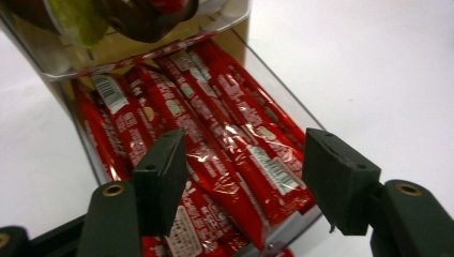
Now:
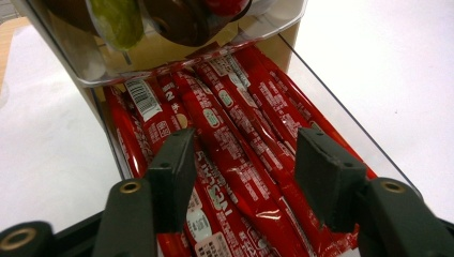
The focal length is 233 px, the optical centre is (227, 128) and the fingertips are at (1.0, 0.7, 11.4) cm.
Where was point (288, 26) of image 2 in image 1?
[240, 21]
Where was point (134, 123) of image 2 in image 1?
[102, 116]
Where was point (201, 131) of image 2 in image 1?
[165, 120]
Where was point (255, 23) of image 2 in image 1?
[211, 22]
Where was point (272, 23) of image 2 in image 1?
[225, 19]
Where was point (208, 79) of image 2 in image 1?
[171, 74]
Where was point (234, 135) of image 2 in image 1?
[195, 121]
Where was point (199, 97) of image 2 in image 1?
[162, 90]
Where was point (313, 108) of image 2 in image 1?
[266, 95]
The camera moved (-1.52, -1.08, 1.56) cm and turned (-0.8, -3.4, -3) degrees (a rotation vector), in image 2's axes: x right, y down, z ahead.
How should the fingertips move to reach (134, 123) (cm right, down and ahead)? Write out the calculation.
In image 1: (102, 116)
Lens distortion: small
Without the rotation = (102, 116) rotated by (0.8, 3.4, 3) degrees = (120, 107)
Shift in y = 107 - 123 = -16 px
Pixels from centre = 107 - 128 = -21 px
Depth = (focal length * move down - pixels from centre * move ahead) / shift = (233 * (-1.08) - (-21) * 1.56) / (-16) = (-251.64 - (-32.76)) / (-16) = -218.88 / (-16) = 13.7 cm
Right of the camera = (x - centre x) * depth / focal length = (134 - 227) * 13.7 / 233 = -5.5 cm
Down from the camera = (y - centre y) * depth / focal length = (123 - 128) * 13.7 / 233 = -0.3 cm
From the fingertips = (right, down, depth) - fingertips = (-5.5, -0.3, 13.7) - (1.0, 0.7, 11.4) = (-6.5, -1.0, 2.3) cm
Would closing now pinch that exact spot? no
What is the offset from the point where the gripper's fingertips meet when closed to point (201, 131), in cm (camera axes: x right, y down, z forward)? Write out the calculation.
In image 1: (165, 120)
Lens distortion: small
Without the rotation = (165, 120) rotated by (0.8, 3.4, 3) degrees = (180, 114)
Shift in x = 180 - 201 = -21 px
Pixels from centre = 180 - 227 = -47 px
Depth = (focal length * move right - pixels from centre * move ahead) / shift = (233 * (-1.52) - (-47) * 1.56) / (-21) = (-354.16 - (-73.32)) / (-21) = -280.84 / (-21) = 13.4 cm
Right of the camera = (x - centre x) * depth / focal length = (201 - 227) * 13.4 / 233 = -1.5 cm
Down from the camera = (y - centre y) * depth / focal length = (131 - 128) * 13.4 / 233 = 0.2 cm
From the fingertips = (right, down, depth) - fingertips = (-1.5, 0.2, 13.4) - (1.0, 0.7, 11.4) = (-2.5, -0.5, 2.0) cm
Would closing now pinch that exact spot? no
